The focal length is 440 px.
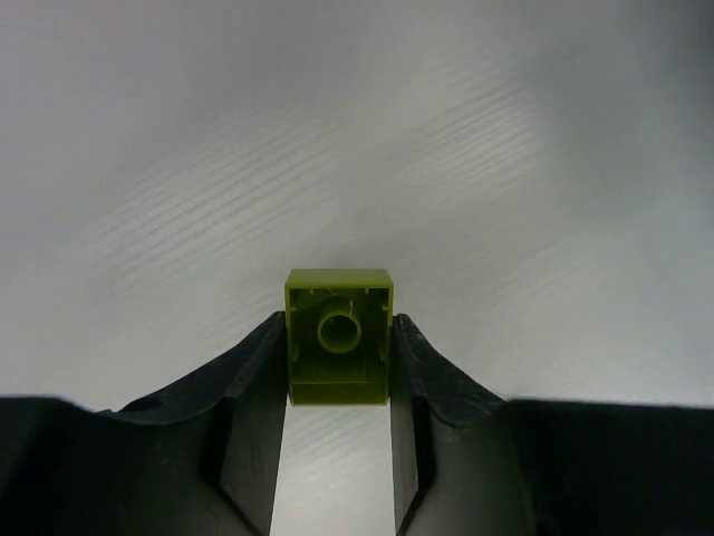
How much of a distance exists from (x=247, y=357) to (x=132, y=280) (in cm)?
9.8

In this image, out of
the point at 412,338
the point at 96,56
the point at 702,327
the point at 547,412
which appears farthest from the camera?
the point at 702,327

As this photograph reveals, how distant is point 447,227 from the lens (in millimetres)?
173

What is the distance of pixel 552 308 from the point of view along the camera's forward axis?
18.0cm

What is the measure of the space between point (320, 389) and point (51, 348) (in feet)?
0.40

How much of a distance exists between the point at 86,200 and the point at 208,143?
0.05 meters

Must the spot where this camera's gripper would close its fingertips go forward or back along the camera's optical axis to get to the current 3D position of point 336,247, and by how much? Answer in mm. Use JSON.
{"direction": "forward", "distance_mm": 24}

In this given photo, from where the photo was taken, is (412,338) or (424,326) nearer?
(412,338)

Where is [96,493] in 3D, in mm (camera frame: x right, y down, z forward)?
(-26, 22, 44)

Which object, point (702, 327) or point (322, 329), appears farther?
point (702, 327)

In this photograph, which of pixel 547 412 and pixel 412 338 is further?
pixel 412 338

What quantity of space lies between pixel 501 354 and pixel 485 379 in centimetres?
1.3

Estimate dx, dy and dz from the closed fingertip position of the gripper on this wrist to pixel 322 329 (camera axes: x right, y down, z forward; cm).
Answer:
(-0.4, 0.0, -1.4)

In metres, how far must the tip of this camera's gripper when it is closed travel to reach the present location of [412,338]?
0.04

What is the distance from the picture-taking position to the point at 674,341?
0.603 ft

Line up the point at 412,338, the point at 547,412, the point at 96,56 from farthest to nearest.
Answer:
the point at 96,56, the point at 412,338, the point at 547,412

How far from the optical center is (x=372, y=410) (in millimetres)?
189

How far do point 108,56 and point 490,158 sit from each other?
14.7cm

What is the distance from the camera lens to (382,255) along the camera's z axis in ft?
0.57

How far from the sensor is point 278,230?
6.78 inches

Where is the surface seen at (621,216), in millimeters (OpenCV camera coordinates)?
(108, -23, 173)

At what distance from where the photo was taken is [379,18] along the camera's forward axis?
0.16 metres

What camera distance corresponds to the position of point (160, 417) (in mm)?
64

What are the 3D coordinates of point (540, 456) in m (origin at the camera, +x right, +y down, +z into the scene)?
(0.014, 0.013, 0.032)

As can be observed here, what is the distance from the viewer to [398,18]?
0.16 meters

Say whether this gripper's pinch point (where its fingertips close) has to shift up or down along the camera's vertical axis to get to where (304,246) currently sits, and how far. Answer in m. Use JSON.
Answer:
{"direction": "up", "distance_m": 0.028}

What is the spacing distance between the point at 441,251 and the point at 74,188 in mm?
146
